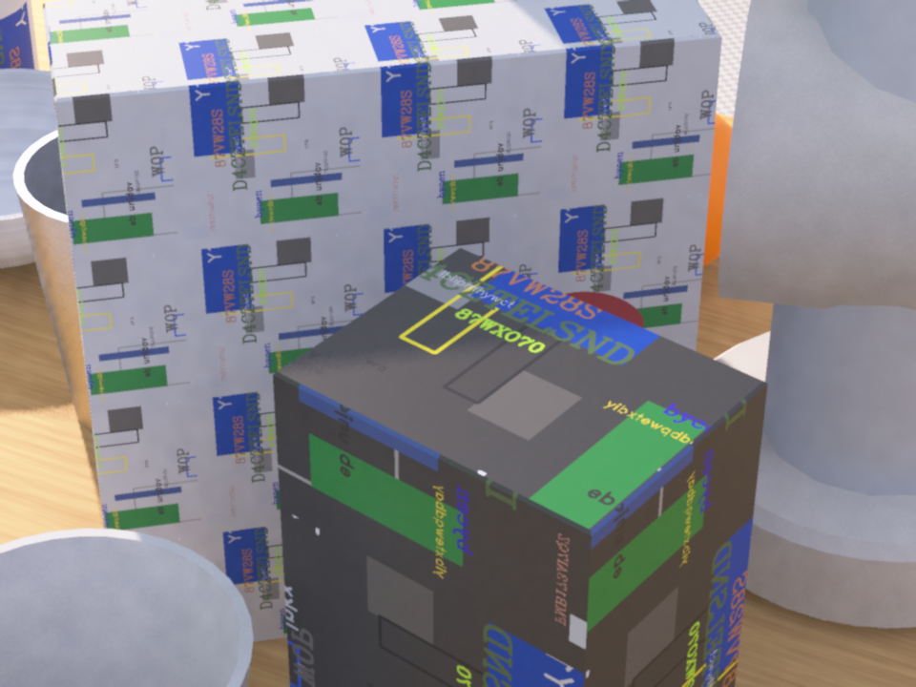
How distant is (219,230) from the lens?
1.918 feet

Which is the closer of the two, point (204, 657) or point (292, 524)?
point (292, 524)

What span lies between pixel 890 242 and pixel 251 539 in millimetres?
207

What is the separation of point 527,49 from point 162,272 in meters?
0.115

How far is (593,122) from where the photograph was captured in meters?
0.590

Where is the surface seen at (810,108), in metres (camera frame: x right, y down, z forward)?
(0.099, -0.066, 0.608)

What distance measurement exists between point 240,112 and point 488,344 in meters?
0.100

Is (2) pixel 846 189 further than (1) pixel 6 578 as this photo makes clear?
Yes

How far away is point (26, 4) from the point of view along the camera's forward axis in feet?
2.958

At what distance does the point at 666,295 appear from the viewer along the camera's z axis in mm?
629

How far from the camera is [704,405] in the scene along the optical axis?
1.638ft

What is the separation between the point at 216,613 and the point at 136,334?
8.7 centimetres

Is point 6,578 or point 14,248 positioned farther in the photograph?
point 14,248

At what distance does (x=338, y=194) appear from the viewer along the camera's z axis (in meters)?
0.586

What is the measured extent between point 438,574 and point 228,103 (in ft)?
0.464

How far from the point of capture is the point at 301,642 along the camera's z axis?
21.85 inches

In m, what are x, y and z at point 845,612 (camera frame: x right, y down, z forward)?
(0.120, 0.083, 0.673)

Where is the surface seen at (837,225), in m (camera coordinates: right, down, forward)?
(0.107, -0.033, 0.613)

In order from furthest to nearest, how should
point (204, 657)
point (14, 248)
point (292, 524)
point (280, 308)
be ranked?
1. point (14, 248)
2. point (280, 308)
3. point (204, 657)
4. point (292, 524)

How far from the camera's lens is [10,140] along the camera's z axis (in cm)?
89.4

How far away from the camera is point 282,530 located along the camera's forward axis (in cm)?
53.7

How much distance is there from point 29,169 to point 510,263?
7.74 inches

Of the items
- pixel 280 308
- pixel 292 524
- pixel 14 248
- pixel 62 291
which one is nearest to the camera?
pixel 292 524
